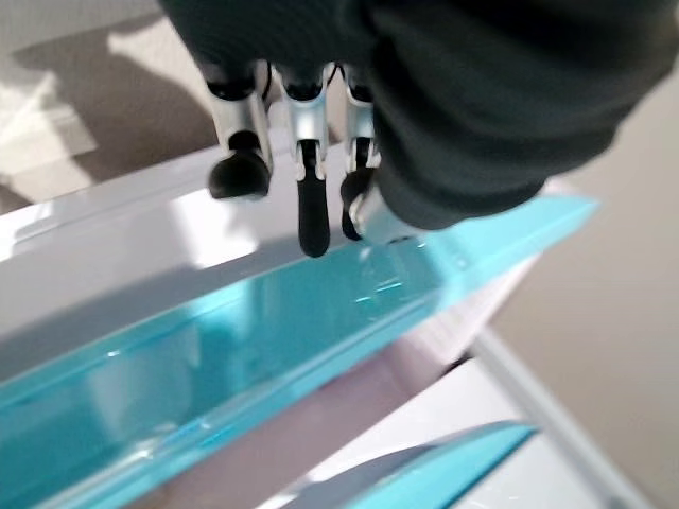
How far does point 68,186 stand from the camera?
586 mm

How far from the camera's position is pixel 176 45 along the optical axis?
21.38 inches
